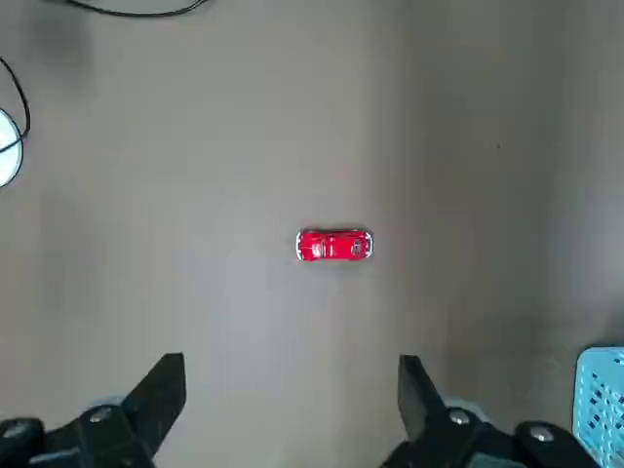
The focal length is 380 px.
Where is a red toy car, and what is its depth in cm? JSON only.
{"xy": [317, 244], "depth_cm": 57.6}
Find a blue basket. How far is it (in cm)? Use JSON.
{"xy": [599, 385], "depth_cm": 55.5}
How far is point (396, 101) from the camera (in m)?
0.567
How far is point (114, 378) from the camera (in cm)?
65.4
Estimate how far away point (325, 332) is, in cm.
62.7
